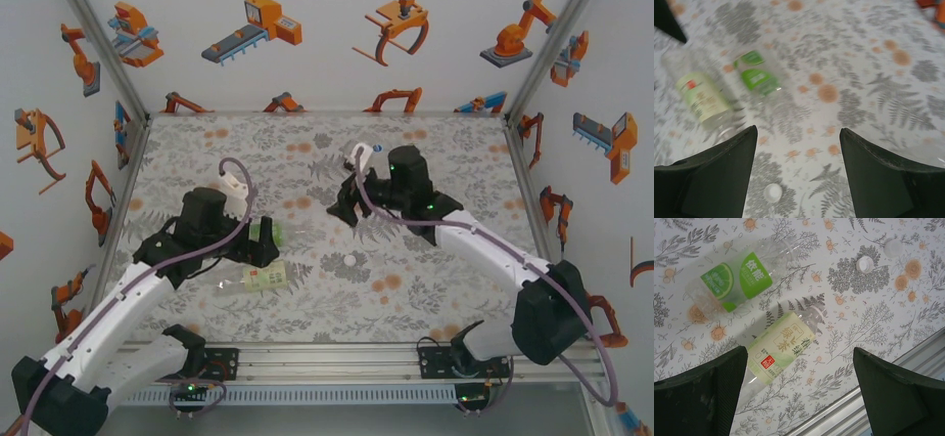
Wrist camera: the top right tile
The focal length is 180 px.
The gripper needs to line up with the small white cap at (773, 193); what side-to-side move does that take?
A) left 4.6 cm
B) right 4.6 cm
A) left 4.6 cm
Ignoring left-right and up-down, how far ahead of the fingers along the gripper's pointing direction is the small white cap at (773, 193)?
0.6 cm
